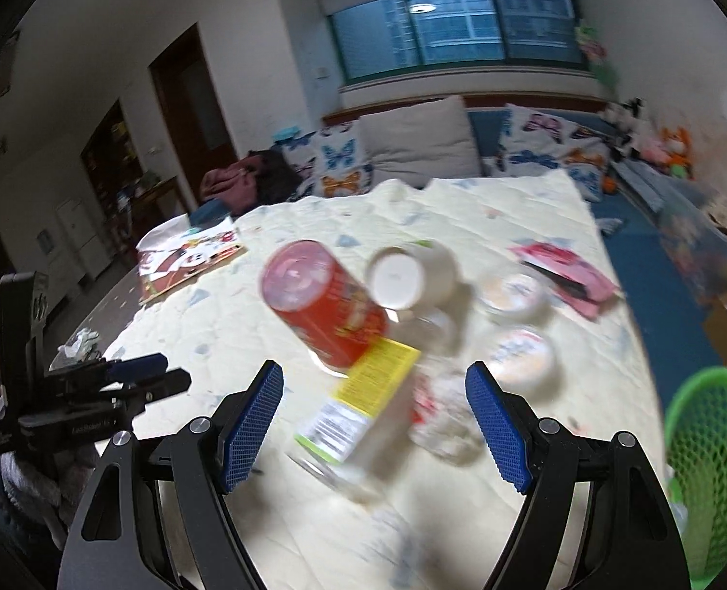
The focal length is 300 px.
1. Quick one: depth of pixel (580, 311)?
approximately 0.24 m
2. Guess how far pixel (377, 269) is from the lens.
approximately 0.25 m
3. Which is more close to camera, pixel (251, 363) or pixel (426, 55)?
pixel (251, 363)
